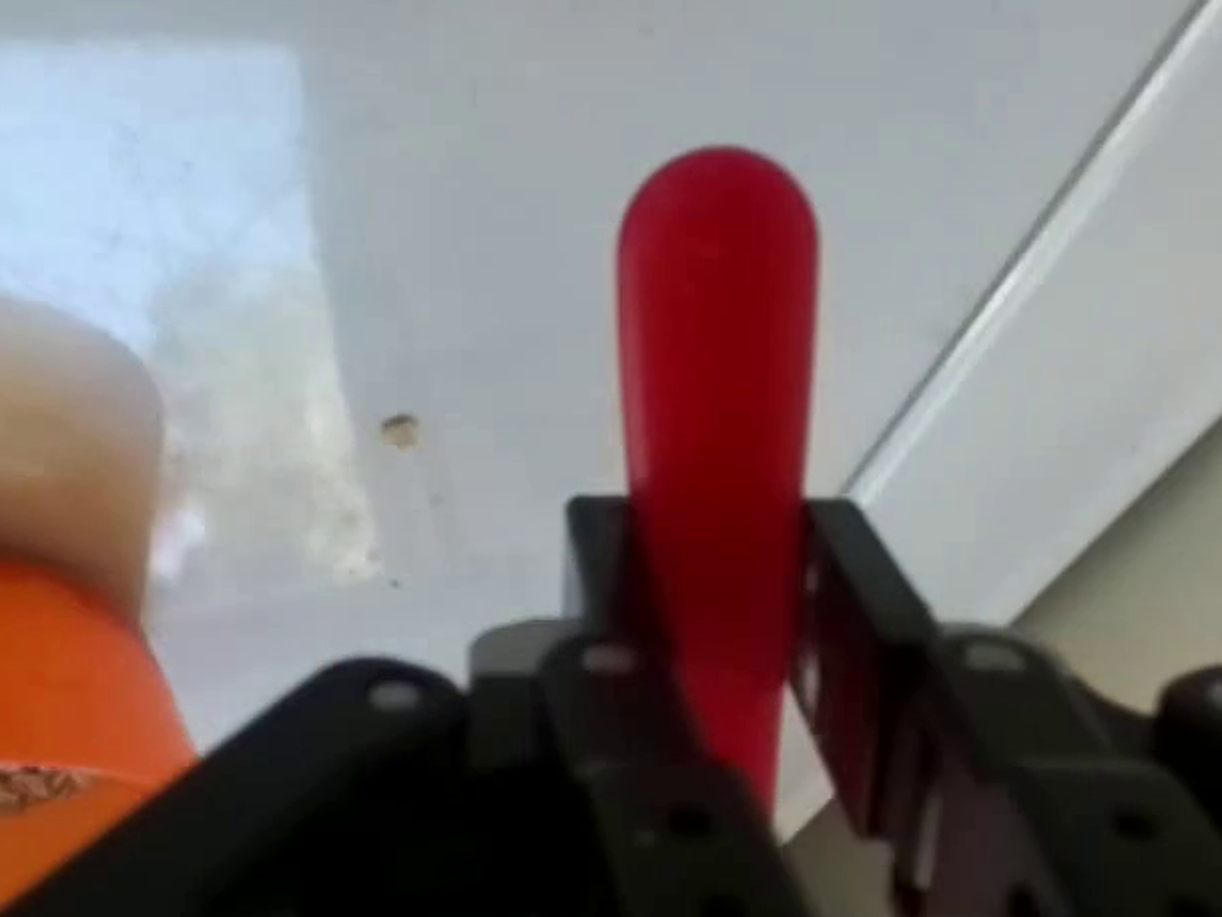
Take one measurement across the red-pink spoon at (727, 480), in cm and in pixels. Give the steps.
Actual size ~ 1.9 cm
Endpoints: (627, 480), (803, 480)
Size in pixels = 803 - 627 = 176 px
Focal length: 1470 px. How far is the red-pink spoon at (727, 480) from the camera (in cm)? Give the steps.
Depth = focal length * actual size / size in pixels = 1470 * 1.9 / 176 = 15.9 cm
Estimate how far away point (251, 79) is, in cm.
19.2
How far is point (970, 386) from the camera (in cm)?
30.1
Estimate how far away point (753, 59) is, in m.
0.211
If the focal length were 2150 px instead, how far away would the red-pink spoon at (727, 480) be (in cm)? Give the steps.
Depth = focal length * actual size / size in pixels = 2150 * 1.9 / 176 = 23.2 cm
